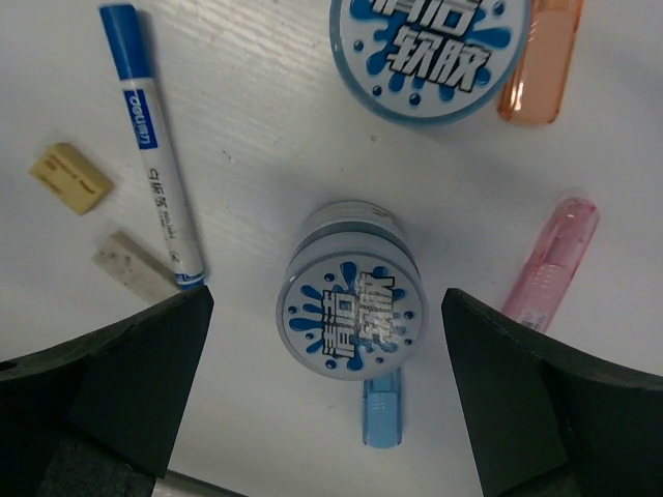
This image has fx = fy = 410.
| the surface at column 51, row 233 distance from the surface at column 264, row 157 | 133 mm |
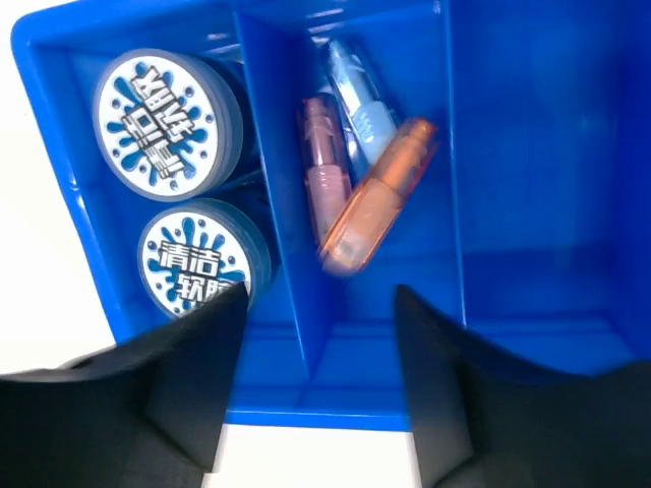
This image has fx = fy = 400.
| the surface at column 353, row 198 distance from the surface at column 448, row 209 | 58 mm |
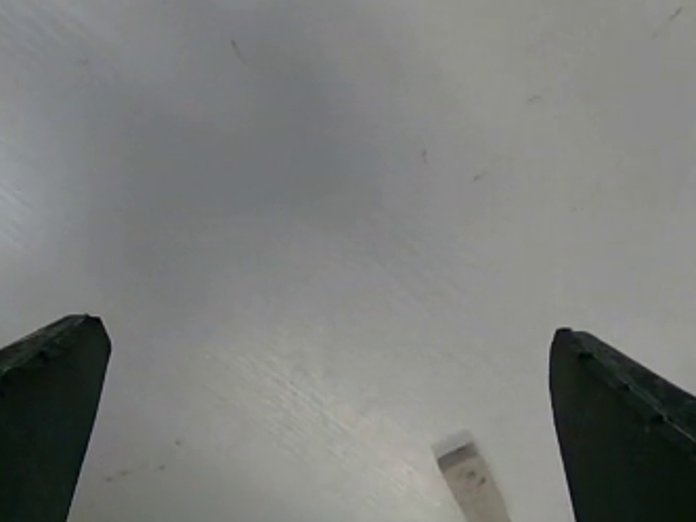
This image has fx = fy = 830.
| the surface at column 223, row 466 distance from the surface at column 474, row 399 | 126 mm |
